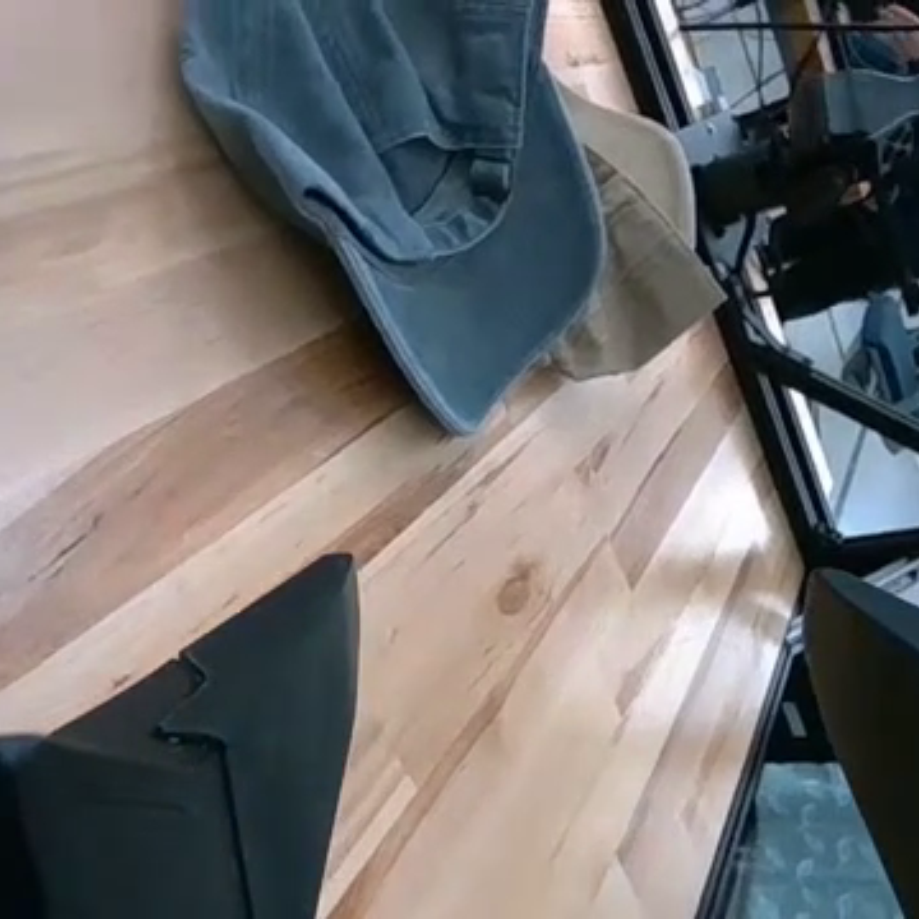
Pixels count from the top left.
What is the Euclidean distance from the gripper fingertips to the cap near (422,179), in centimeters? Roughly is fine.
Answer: 33
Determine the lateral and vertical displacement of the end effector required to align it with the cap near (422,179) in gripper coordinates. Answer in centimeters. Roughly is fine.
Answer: 7 left / 5 up
